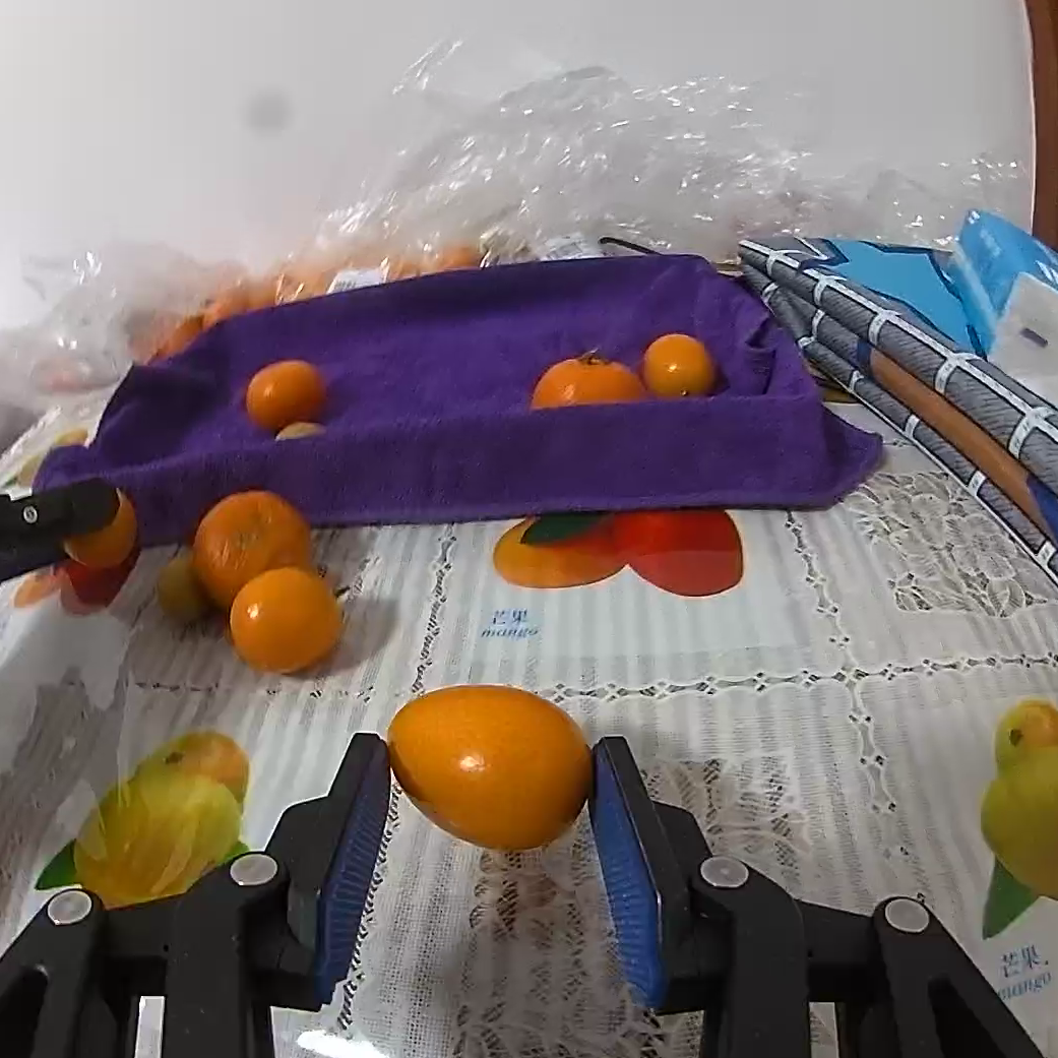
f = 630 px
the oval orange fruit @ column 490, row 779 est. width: 4 centimeters
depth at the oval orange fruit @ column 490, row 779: 11 centimeters
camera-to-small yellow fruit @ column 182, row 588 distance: 20 centimeters
